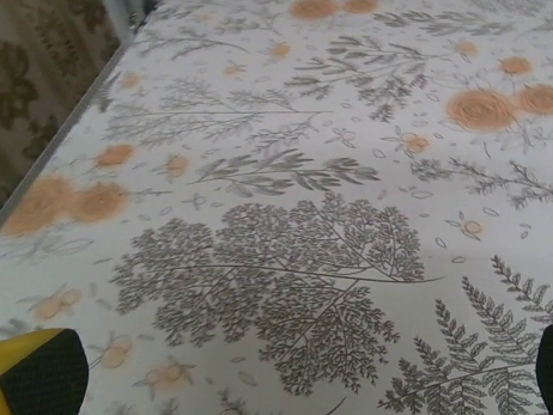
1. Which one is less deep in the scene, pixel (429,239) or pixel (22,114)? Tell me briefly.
Pixel (429,239) is closest.
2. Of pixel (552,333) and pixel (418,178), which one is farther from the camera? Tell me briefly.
Looks like pixel (418,178).
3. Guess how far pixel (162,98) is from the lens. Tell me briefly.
About 342 mm.
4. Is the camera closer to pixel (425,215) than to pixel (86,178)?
yes
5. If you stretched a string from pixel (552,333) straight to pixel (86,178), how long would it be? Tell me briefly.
Just about 277 mm.
